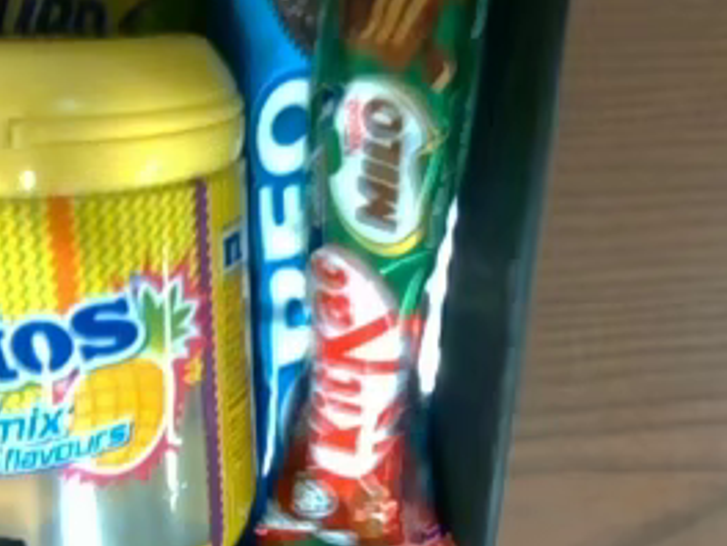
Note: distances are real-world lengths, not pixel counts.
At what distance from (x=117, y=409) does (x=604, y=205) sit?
0.139 m

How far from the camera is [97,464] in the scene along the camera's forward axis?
139 millimetres

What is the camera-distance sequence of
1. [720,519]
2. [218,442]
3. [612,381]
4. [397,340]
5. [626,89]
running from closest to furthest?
[218,442]
[397,340]
[626,89]
[612,381]
[720,519]

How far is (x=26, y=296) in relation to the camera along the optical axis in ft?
0.423

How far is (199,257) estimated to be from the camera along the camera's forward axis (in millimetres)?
141

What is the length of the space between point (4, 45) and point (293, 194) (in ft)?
0.181

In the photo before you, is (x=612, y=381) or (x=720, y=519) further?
(x=720, y=519)

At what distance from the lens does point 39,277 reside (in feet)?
0.422

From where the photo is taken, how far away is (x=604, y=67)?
0.706ft

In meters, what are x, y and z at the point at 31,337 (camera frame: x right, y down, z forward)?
(-0.048, 0.009, 0.131)

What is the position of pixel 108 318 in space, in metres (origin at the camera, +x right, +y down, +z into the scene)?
(-0.037, 0.007, 0.133)

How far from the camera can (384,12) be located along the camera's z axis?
0.150 metres

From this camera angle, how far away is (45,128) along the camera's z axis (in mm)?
126

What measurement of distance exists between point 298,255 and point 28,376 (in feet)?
0.180

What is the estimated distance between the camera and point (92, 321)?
132mm

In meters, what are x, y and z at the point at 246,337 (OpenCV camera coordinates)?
(-0.021, 0.011, 0.160)

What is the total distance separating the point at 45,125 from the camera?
12.6 cm

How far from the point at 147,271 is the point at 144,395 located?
20 millimetres

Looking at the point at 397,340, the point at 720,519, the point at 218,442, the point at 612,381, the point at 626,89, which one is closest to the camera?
the point at 218,442

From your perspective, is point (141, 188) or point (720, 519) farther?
point (720, 519)

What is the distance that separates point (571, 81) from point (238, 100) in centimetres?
9.7

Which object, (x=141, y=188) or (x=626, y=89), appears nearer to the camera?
(x=141, y=188)

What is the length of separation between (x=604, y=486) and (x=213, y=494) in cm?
14.6
